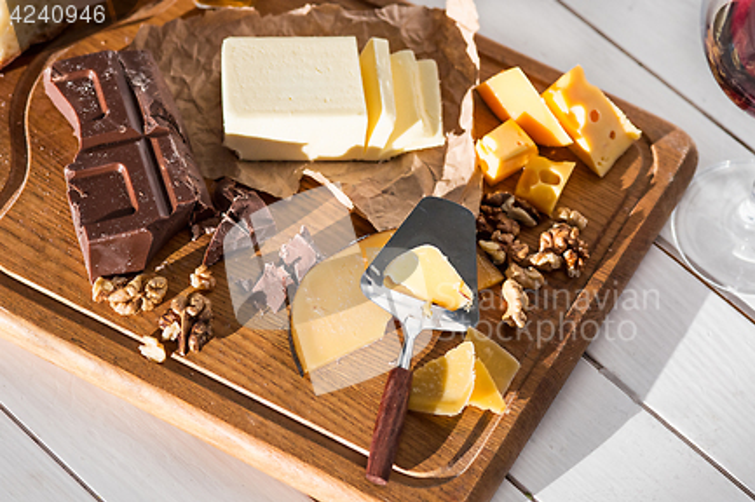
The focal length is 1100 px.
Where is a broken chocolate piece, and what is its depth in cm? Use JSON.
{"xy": [124, 159], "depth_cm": 52.9}
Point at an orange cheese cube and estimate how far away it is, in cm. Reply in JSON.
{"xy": [590, 121], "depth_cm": 57.0}
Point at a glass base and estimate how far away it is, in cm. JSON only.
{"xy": [748, 237], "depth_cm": 57.5}
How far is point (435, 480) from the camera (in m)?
0.508
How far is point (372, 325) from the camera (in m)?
0.533
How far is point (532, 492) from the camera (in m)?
0.528
